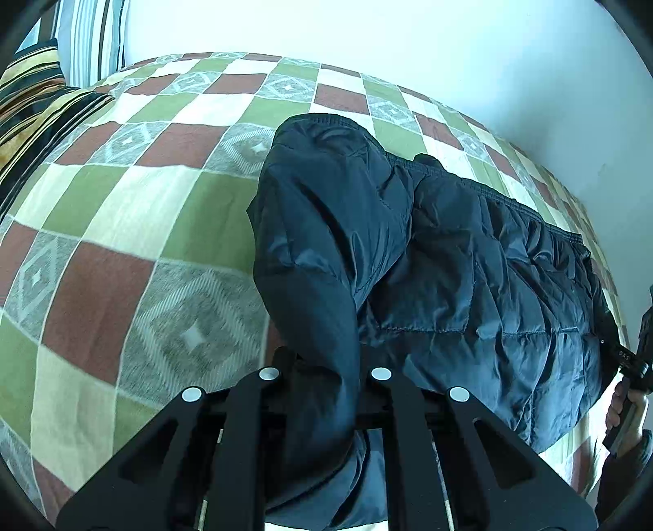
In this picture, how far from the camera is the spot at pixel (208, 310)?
Approx. 0.155 m

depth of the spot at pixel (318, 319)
Approx. 0.091 m

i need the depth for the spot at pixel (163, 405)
Approx. 0.112 m

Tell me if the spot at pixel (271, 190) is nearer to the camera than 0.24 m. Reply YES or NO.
YES

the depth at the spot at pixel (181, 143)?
Approx. 0.239 m

